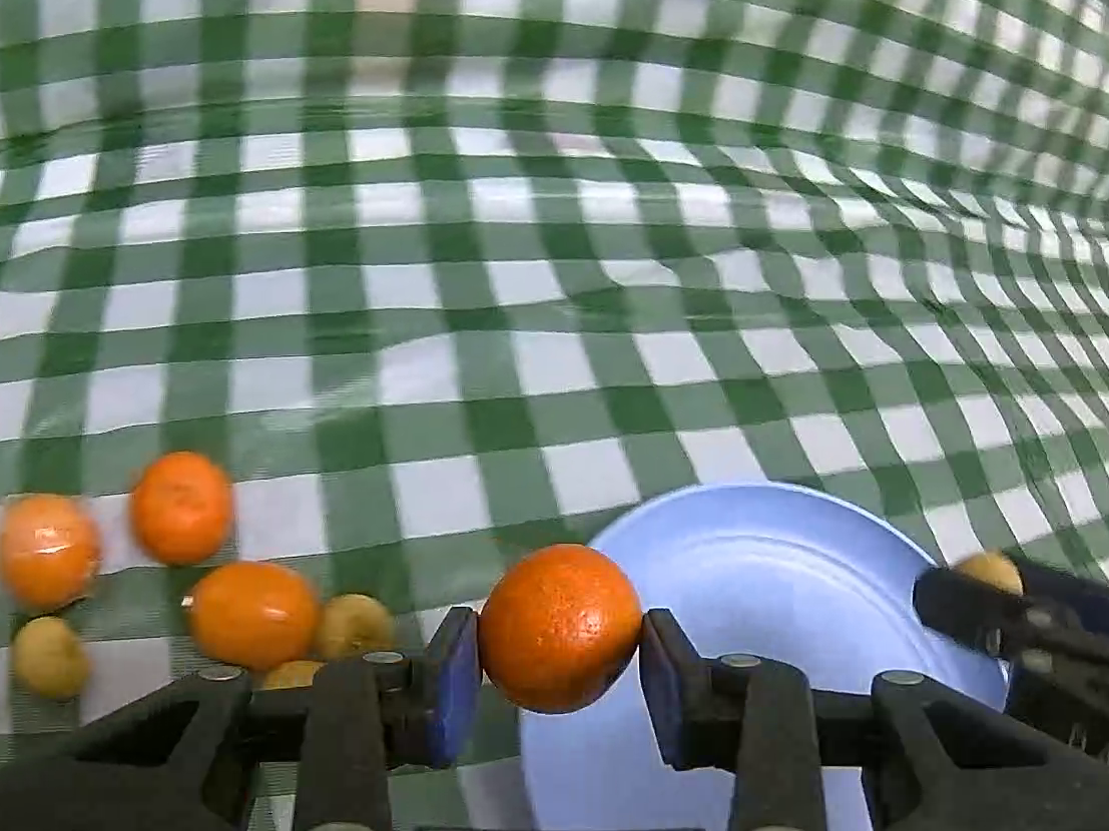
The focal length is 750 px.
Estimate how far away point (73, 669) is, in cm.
19.2
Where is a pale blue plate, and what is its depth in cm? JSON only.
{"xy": [776, 570], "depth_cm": 28.9}
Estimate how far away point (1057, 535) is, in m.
0.356
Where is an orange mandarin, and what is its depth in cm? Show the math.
Position in the image: (561, 627)
Opposite edges: (500, 692), (618, 566)
Apparent size = √((618 − 500)² + (692 − 566)²) = 173 px
Actual size ≈ 3.5 cm
Depth = focal length × actual size ÷ apparent size = 750 × 3.5 ÷ 173 = 15.2 cm
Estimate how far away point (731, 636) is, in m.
0.270
